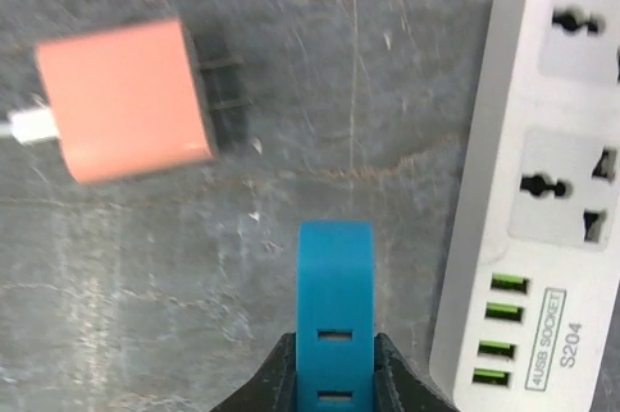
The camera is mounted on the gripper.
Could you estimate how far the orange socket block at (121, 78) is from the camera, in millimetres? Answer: 158 millimetres.
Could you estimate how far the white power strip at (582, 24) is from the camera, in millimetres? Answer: 165 millimetres.
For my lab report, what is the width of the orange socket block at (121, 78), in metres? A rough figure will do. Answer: I'd estimate 0.04 metres.
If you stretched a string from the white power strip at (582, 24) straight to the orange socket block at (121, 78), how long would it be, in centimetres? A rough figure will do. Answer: Around 14 centimetres.
